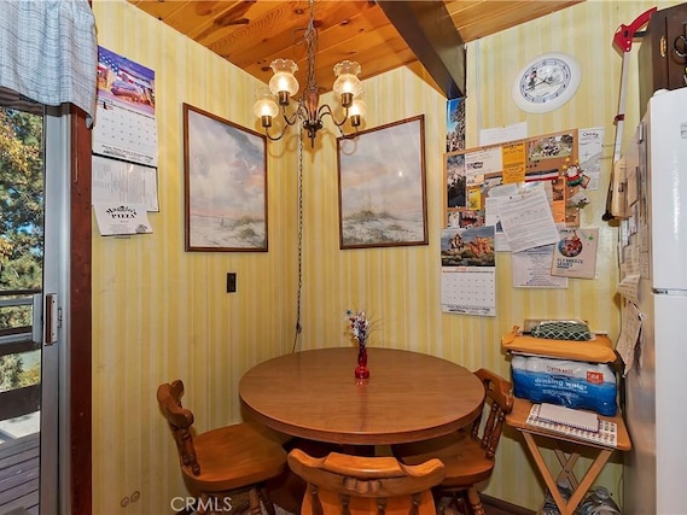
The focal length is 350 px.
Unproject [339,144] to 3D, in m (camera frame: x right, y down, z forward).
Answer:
(-0.03, -0.78, 2.40)

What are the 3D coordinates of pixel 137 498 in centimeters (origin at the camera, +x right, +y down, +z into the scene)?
(-96, 112, 158)

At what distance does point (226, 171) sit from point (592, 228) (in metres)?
1.93

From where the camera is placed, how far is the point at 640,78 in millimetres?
1565

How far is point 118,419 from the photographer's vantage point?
1.52m

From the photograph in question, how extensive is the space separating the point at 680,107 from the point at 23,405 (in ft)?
7.65

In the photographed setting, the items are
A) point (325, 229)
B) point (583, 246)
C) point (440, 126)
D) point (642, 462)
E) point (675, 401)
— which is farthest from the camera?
point (325, 229)

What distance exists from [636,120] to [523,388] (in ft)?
4.28

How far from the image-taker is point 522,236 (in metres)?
1.82

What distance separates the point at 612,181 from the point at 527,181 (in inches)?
13.5

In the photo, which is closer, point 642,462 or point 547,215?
point 642,462

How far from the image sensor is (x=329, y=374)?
1.65 m

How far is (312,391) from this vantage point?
4.71 feet

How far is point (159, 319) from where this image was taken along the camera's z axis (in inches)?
66.8

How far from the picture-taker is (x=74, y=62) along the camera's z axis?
1280mm

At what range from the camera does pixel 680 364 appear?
91 centimetres

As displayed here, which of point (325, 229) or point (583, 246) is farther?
point (325, 229)

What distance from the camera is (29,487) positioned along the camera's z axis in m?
1.32

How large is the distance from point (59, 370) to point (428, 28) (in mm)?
2091

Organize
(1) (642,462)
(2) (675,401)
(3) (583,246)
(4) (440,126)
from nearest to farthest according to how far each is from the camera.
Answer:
(2) (675,401)
(1) (642,462)
(3) (583,246)
(4) (440,126)

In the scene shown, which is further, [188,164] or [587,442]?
[188,164]

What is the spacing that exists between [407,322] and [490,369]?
51 centimetres

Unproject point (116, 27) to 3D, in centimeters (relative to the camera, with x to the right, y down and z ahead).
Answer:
(-103, -104, 154)
